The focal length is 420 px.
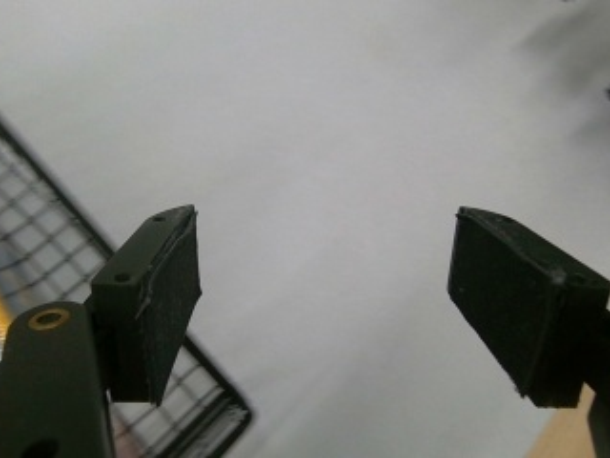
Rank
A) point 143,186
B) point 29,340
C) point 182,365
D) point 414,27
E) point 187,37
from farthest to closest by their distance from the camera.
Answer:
point 414,27, point 187,37, point 143,186, point 182,365, point 29,340

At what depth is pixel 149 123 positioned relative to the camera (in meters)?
0.22

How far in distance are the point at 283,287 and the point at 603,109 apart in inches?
10.06

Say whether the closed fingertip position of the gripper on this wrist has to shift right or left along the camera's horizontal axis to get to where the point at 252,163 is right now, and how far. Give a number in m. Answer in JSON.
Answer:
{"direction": "left", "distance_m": 0.033}

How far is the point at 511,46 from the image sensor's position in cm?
29.3

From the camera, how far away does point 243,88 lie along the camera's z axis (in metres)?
0.24

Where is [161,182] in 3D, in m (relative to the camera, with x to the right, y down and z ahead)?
(-0.076, -0.025, 0.214)

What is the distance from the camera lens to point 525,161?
0.875 feet

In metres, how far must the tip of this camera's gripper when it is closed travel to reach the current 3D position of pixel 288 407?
0.12

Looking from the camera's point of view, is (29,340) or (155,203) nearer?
(29,340)

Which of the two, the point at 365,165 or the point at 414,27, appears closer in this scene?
the point at 365,165

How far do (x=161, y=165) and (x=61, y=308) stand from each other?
15.9 cm

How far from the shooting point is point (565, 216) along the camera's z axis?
26.1 centimetres

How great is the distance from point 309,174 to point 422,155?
71 millimetres

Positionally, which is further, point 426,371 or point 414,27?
point 414,27

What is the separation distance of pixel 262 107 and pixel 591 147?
0.719 feet

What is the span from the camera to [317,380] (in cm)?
20.4

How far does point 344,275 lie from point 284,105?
104 millimetres

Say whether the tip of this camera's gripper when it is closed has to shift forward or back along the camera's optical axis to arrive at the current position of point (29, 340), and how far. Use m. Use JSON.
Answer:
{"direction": "back", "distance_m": 0.050}

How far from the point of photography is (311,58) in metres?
0.25

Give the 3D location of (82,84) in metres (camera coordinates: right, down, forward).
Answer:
(-0.122, -0.079, 0.220)

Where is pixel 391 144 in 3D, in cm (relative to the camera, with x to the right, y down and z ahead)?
(5.1, -5.0, 24.9)

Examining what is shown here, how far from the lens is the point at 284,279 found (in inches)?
8.42

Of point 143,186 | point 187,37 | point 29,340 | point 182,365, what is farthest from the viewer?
point 187,37

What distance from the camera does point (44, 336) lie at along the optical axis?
63 millimetres

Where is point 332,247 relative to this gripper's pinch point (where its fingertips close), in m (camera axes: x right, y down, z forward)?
(0.010, 0.008, 0.112)

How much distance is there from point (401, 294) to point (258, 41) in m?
0.17
